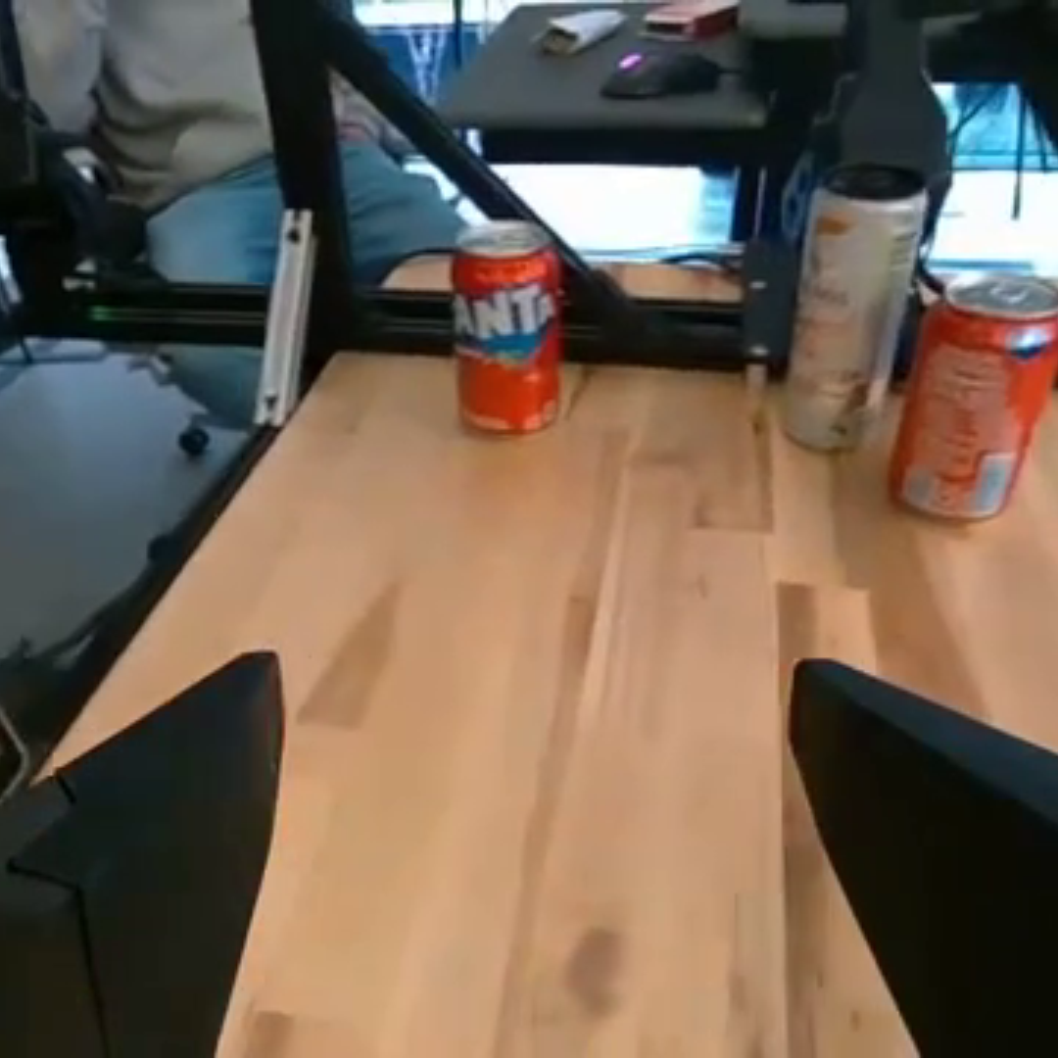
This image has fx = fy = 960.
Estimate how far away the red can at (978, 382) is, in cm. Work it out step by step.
Actual size ≈ 12.7 cm
Endpoints: (934, 516), (1014, 276)
Size in pixels = √((1014 − 934)² + (516 − 276)²) = 253 px
Depth = focal length × actual size ÷ size in pixels = 960 × 12.7 ÷ 253 = 48.2 cm
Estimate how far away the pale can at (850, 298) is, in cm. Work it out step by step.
Actual size ≈ 16.3 cm
Endpoints: (819, 449), (878, 164)
Size in pixels = √((878 − 819)² + (449 − 164)²) = 291 px
Depth = focal length × actual size ÷ size in pixels = 960 × 16.3 ÷ 291 = 53.8 cm
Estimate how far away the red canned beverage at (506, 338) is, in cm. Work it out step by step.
Actual size ≈ 12.7 cm
Endpoints: (506, 221), (506, 433)
Size in pixels = 433 − 221 = 212 px
Depth = focal length × actual size ÷ size in pixels = 960 × 12.7 ÷ 212 = 57.5 cm
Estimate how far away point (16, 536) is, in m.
1.972
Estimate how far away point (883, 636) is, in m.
0.456
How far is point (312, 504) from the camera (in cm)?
57.3
